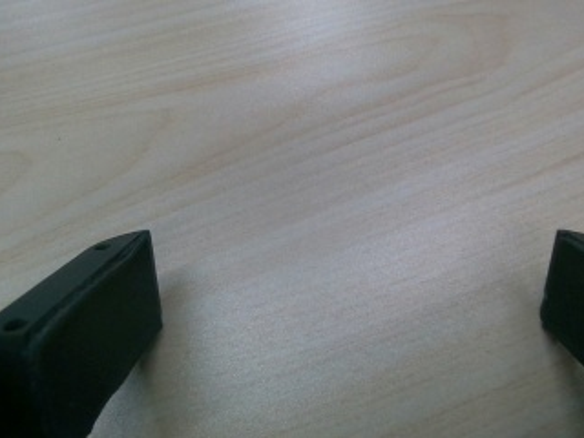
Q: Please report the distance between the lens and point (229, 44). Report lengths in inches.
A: 5.6 in.
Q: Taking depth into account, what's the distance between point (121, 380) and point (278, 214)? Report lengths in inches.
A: 2.2 in.
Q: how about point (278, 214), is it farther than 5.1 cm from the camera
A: Yep.
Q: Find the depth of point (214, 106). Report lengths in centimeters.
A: 12.9 cm.
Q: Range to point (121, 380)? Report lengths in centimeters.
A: 7.3 cm.
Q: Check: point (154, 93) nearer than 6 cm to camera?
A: Nope.
